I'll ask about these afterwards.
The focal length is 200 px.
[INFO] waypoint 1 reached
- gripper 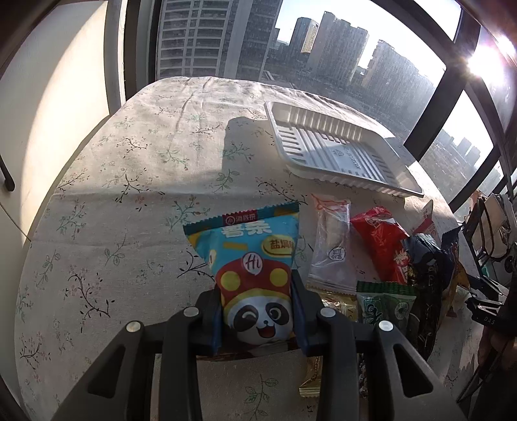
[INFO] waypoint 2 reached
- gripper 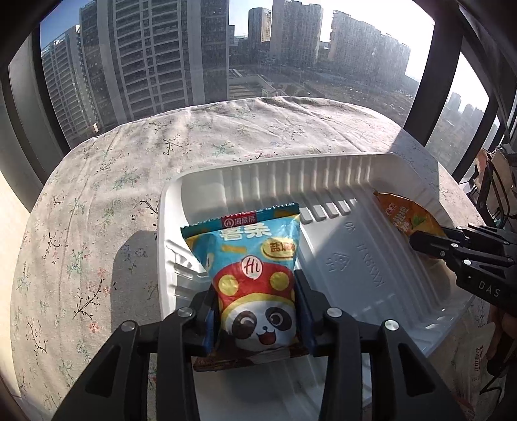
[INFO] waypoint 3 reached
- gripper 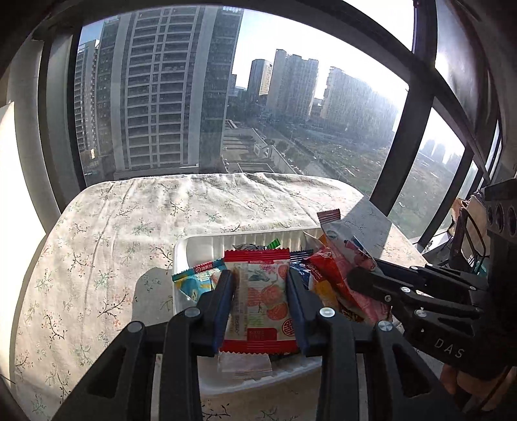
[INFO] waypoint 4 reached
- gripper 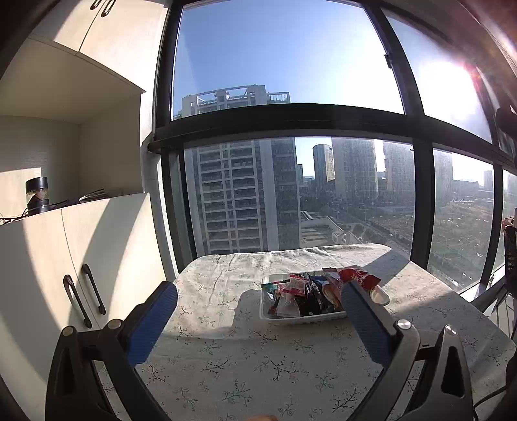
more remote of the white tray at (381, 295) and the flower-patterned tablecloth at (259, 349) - The white tray
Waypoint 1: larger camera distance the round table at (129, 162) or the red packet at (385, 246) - The round table
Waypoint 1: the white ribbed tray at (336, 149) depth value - 262 mm
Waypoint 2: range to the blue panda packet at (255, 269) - 79 mm
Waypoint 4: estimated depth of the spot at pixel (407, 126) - 545 mm
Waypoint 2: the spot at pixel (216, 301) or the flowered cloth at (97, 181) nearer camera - The spot at pixel (216, 301)
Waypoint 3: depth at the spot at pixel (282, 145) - 503 mm
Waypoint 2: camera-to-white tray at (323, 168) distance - 155 mm
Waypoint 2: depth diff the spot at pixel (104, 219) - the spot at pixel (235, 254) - 55 mm
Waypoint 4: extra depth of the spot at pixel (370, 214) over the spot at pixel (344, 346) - 474 mm
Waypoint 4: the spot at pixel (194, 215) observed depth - 758 mm
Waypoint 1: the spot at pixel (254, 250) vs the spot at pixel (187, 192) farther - The spot at pixel (187, 192)
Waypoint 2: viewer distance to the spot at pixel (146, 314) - 97 mm
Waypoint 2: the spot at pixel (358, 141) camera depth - 227 mm
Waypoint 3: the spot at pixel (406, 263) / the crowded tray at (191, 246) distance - 343 mm
